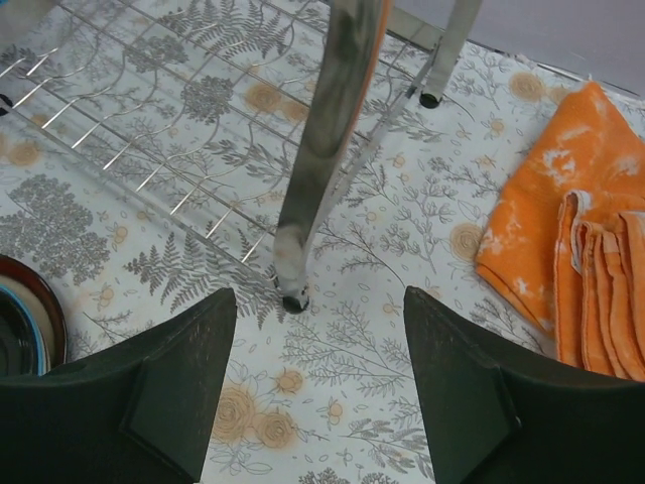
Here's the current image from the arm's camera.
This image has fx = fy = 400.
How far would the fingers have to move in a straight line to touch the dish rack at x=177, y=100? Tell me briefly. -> I'd put it at 36.2 cm.
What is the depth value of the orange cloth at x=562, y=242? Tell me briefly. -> It's about 33.5 cm away.
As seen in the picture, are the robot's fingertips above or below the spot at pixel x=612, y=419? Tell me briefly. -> The robot's fingertips appear above the spot at pixel x=612, y=419 in the picture.
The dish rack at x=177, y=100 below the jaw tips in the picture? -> No.
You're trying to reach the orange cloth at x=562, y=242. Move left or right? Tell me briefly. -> Right.
